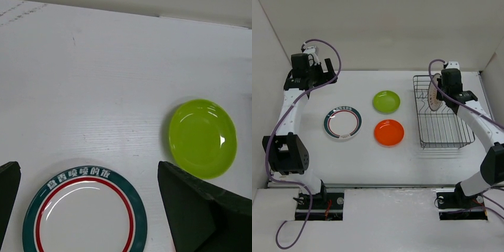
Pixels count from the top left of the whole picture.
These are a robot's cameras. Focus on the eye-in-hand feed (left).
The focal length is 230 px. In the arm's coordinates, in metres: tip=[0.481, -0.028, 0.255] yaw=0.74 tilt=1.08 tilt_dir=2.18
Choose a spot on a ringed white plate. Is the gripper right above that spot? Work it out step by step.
Ringed white plate: at (84, 224)
Going straight down, the gripper lands at: (58, 175)
Offset right in the image ≈ 0.045 m
Offset up in the image ≈ -0.077 m
Image right, in the arm's axes = (cos(yaw), sin(yaw)) = (cos(0.74), sin(0.74)) = (0.738, 0.674)
Image up, in the arm's axes = (-sin(yaw), cos(yaw)) = (-0.674, 0.738)
Move = offset right · image right + offset up · image up = 0.045 · (0.738, 0.674) + (-0.077) · (-0.674, 0.738) = (0.085, -0.026) m
Target = tip + move = (0.481, -0.028) + (0.085, -0.026) = (0.566, -0.054) m
Distance to move = √(0.085² + (-0.026)²) = 0.089 m
Lined up (within 0.02 m)? 0.089 ≥ 0.02, so no
